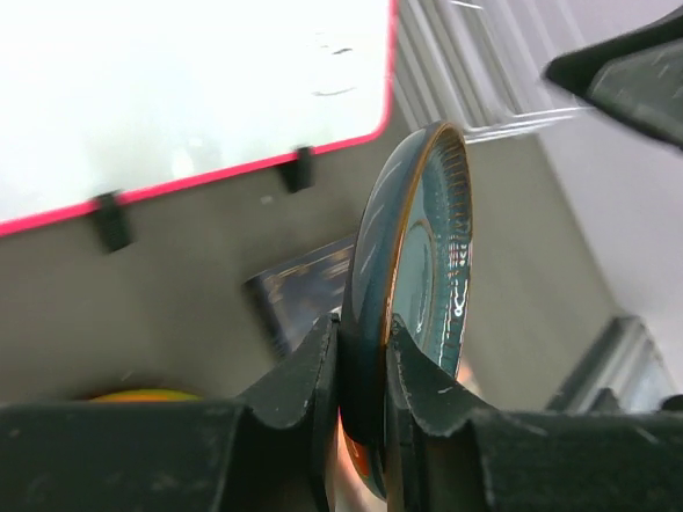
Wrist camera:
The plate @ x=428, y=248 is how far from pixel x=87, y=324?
About 187 millimetres.
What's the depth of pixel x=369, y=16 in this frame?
About 348 millimetres.
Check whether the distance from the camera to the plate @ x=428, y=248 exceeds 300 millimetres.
No.
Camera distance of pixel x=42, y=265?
About 245 millimetres.
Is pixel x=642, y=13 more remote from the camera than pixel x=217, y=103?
Yes.
